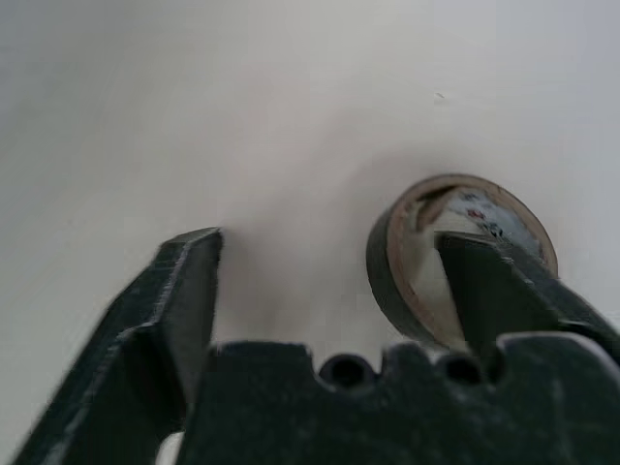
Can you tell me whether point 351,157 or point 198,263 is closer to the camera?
point 198,263
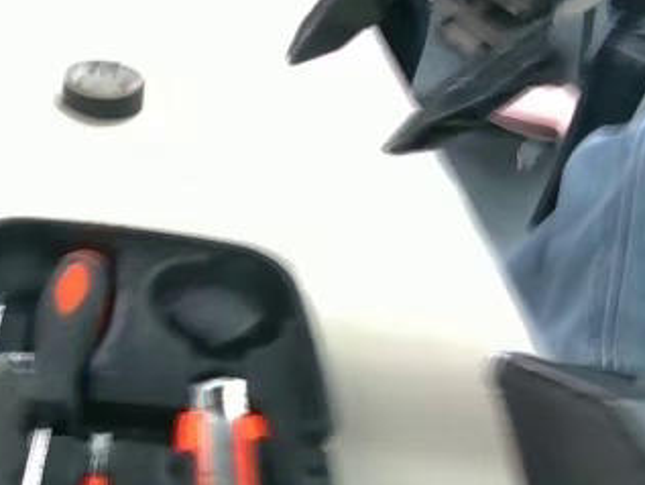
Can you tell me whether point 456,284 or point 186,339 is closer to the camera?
point 186,339
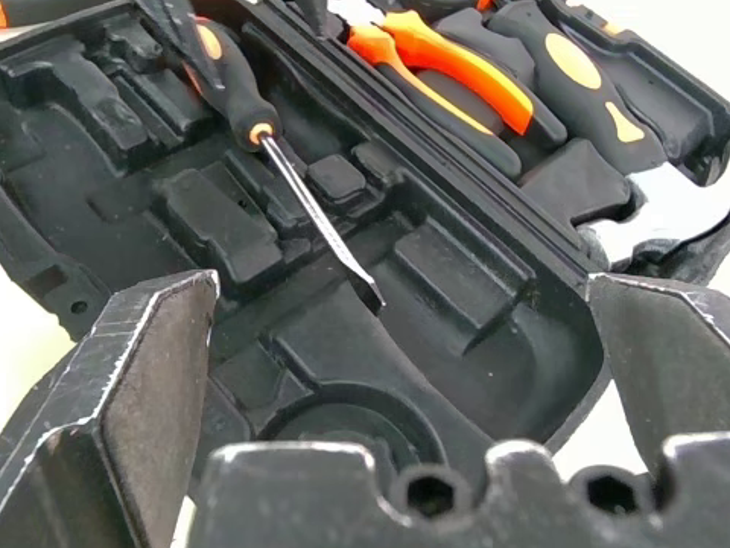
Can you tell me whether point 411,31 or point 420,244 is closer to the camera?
point 420,244
